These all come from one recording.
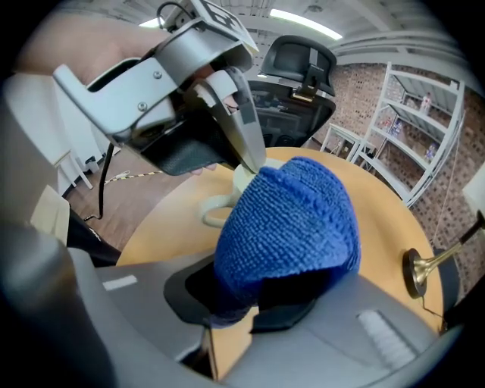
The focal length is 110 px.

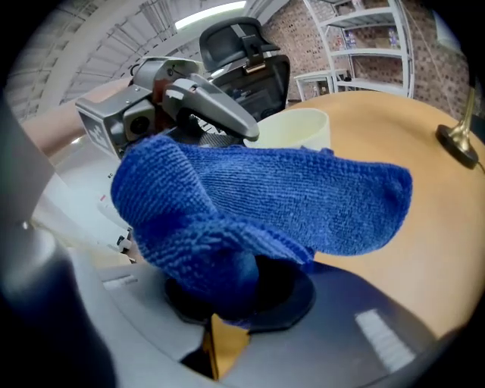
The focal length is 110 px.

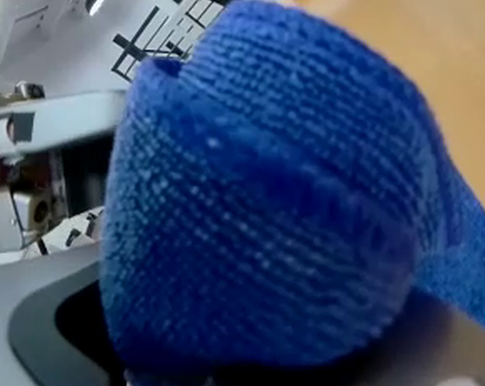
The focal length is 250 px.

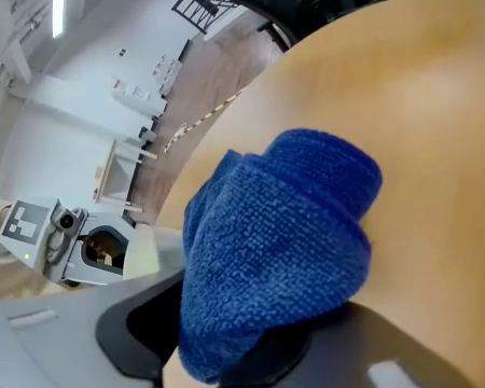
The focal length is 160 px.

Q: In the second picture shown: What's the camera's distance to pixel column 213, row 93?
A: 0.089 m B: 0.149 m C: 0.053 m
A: A
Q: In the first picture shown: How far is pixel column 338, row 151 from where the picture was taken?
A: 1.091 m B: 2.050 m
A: B
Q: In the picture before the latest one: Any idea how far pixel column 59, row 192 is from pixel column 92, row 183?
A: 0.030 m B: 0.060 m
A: A
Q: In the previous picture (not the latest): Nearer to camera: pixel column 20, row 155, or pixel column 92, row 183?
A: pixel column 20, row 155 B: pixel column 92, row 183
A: A
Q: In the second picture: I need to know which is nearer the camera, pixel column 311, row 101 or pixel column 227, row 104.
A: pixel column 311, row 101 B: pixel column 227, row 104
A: B
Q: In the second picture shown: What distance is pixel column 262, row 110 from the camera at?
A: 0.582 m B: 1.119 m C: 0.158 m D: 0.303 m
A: A
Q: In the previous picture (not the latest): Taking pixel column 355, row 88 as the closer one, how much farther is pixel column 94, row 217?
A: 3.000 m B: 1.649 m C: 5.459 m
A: A
